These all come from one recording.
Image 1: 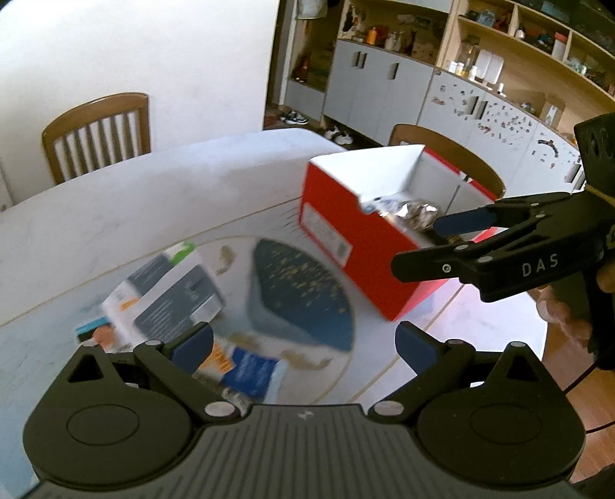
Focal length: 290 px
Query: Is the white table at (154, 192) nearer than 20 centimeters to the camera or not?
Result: no
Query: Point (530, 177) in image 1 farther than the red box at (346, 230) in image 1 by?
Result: ~104.3 centimeters
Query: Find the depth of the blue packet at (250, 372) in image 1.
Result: ~24.6 centimeters
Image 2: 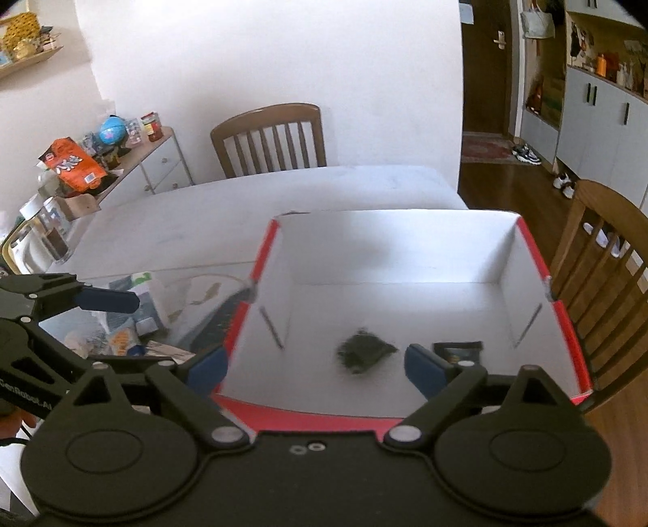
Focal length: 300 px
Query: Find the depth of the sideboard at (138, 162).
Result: ~96.5 centimeters
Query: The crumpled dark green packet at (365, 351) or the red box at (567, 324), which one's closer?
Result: the red box
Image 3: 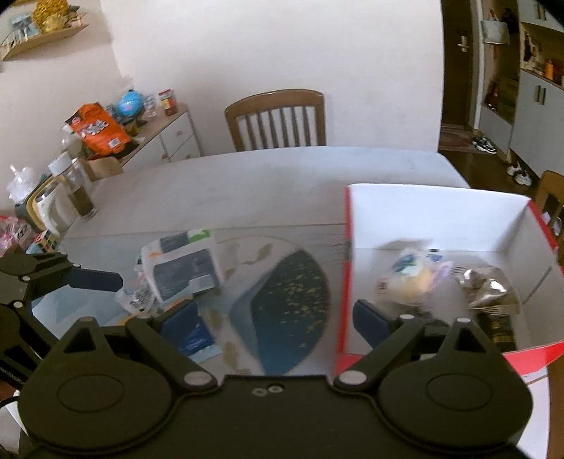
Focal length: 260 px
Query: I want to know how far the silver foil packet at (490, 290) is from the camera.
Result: ~22.8 centimeters
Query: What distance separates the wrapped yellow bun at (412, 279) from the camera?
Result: ~26.1 centimeters
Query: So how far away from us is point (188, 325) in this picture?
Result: ~10.9 centimeters
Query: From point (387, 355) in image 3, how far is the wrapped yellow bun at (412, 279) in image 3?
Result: ~23.0 centimeters
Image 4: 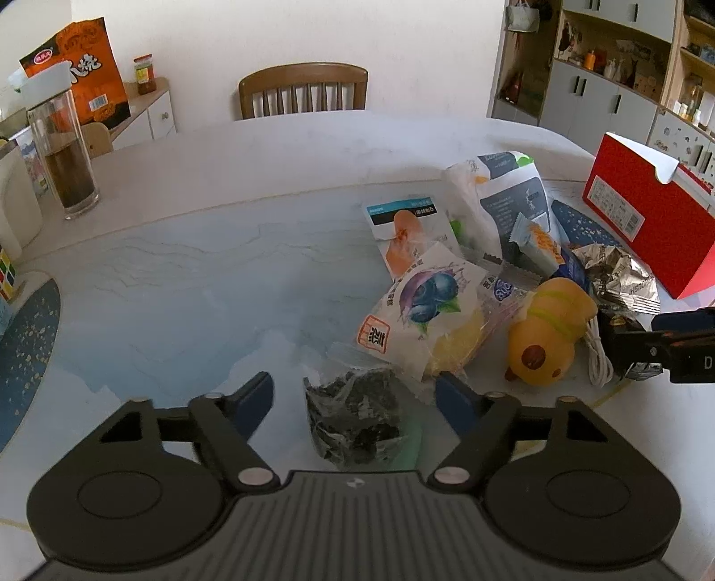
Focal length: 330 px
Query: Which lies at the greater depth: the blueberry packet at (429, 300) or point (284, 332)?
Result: point (284, 332)
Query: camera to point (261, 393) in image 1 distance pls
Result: ~23.9 centimeters
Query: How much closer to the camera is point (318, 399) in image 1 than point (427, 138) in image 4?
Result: 21.6 centimeters
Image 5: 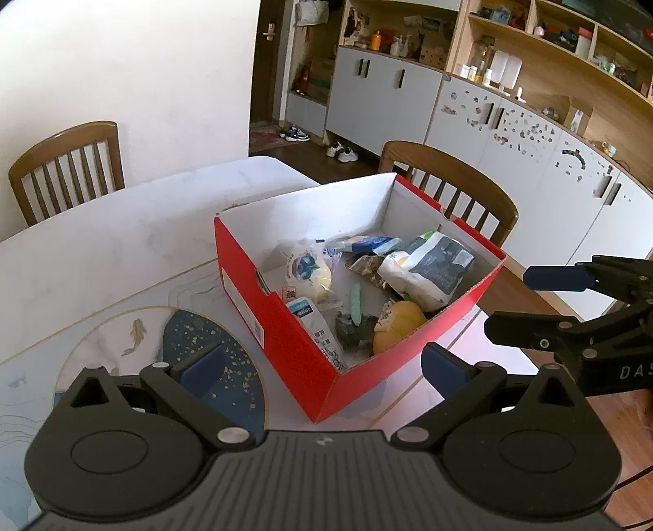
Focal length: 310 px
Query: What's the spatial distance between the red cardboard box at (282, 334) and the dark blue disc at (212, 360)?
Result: ~12.5 centimeters
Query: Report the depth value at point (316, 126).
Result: ~264.6 centimeters
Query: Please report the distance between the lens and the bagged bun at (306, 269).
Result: ~34.2 centimeters
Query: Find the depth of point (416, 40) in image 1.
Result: ~177.3 centimeters
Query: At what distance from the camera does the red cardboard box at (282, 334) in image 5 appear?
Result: ~24.4 centimeters
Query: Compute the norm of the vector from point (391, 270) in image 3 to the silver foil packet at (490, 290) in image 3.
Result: ~13.3 centimeters
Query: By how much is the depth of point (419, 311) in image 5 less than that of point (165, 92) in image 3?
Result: 74.7 centimeters
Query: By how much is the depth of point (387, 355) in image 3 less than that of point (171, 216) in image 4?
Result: 23.6 centimeters
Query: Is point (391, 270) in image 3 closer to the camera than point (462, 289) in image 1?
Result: yes
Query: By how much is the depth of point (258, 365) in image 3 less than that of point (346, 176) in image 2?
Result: 31.7 centimeters
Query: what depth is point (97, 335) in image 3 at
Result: ~6.7 centimeters
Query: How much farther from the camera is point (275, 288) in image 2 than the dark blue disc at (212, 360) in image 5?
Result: 19.8 centimeters
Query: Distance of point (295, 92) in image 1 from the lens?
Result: ~275.7 centimeters
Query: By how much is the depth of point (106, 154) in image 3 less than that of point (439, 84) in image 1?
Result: 83.5 centimeters
